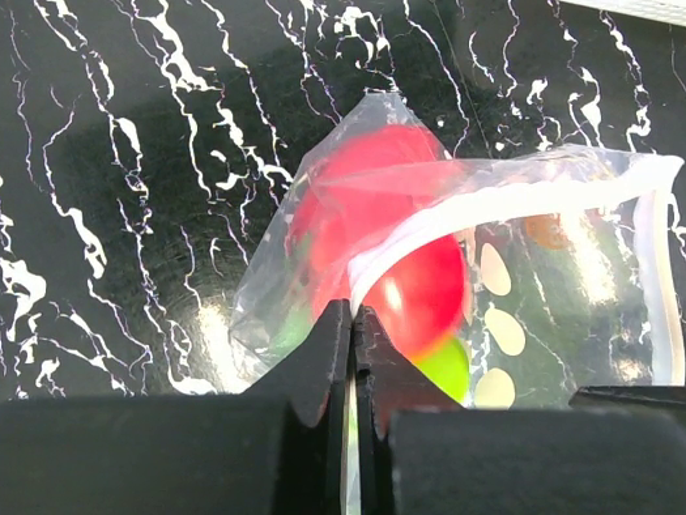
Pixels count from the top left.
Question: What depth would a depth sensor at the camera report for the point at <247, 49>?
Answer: 14.6 inches, roughly.

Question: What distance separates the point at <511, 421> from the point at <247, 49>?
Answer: It comes to 15.0 inches.

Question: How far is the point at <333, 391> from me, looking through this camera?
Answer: 3.4 inches, roughly.

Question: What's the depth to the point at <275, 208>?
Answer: I'd say 14.8 inches.

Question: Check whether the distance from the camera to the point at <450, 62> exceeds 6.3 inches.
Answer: Yes

